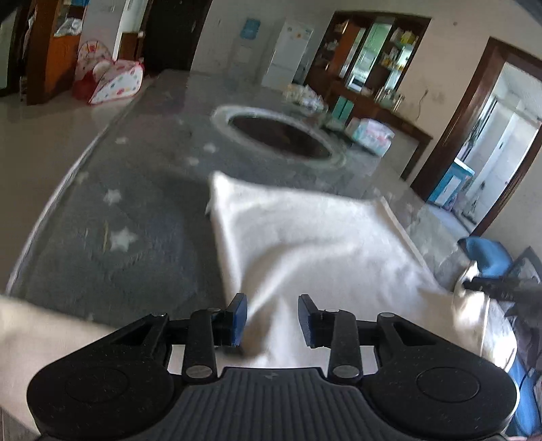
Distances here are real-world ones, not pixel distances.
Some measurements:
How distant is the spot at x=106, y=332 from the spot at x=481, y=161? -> 14.3 feet
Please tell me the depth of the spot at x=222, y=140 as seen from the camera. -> 1.3 feet
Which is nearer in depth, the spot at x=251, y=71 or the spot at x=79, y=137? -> the spot at x=79, y=137
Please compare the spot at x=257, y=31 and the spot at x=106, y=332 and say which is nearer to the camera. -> the spot at x=106, y=332
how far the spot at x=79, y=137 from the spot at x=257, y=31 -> 10.8 feet
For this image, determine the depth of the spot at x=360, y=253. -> 0.9 feet
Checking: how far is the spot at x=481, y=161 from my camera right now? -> 8.9 feet
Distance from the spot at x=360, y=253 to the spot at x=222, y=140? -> 0.9 feet
